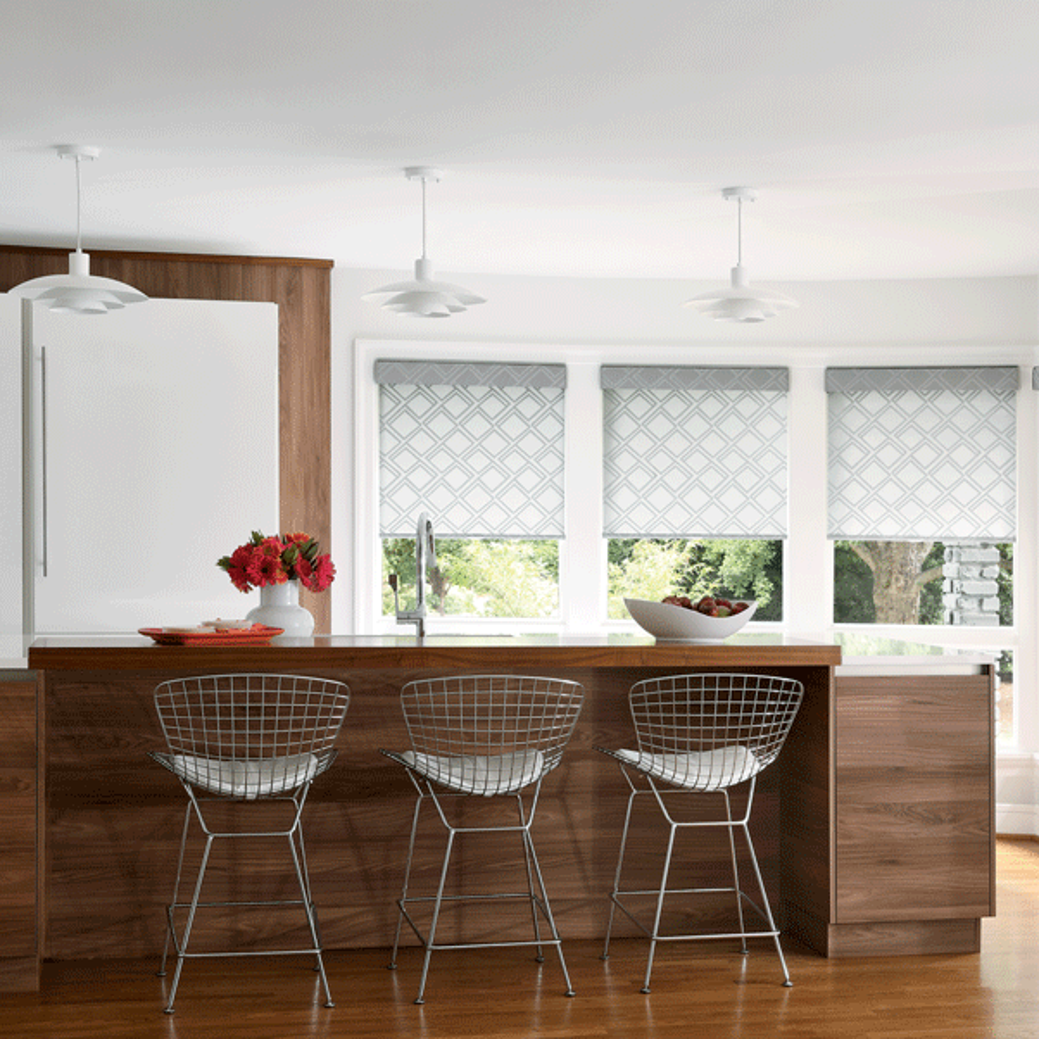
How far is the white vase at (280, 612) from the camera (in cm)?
457.0
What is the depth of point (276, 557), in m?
4.53
